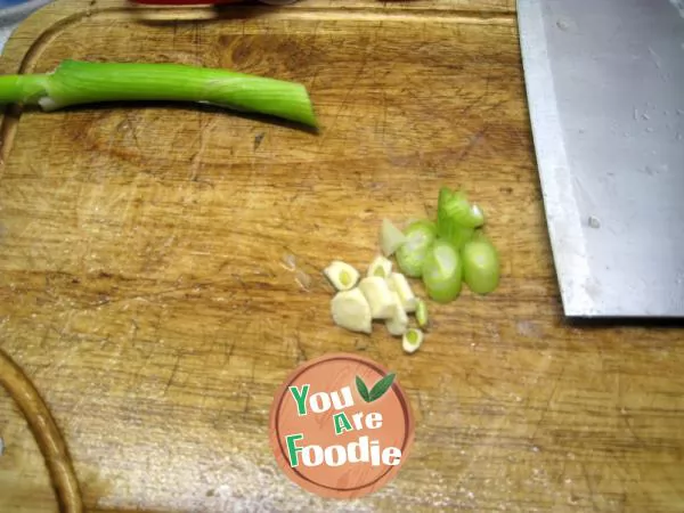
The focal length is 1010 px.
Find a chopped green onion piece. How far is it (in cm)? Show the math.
Position in the image: (442, 271)
Opposite edges: (440, 239), (444, 302)
Apparent span = √((444 - 440)² + (302 - 239)²) = 63 px
Physical span ≈ 2.5 cm
Distance = focal length · physical span / apparent span = 1010 · 2.5 / 63 = 40.1 cm
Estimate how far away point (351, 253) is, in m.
0.416
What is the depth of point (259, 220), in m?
0.424
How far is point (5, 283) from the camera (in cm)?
41.8
